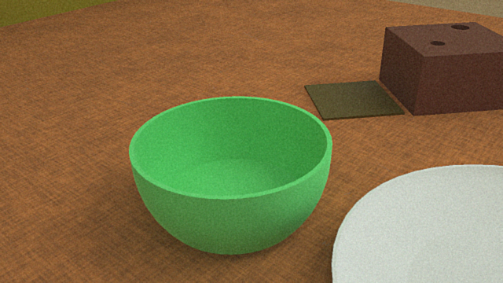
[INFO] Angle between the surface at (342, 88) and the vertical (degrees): 90
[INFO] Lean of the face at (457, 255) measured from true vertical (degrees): 90
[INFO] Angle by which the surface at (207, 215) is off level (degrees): 87
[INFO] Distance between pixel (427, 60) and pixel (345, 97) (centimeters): 9
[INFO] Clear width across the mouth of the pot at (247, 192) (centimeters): 12
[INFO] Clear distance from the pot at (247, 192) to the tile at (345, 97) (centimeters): 9
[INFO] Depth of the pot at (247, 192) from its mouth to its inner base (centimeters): 5
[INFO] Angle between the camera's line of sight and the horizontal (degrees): 30
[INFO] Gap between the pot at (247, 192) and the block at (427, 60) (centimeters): 14
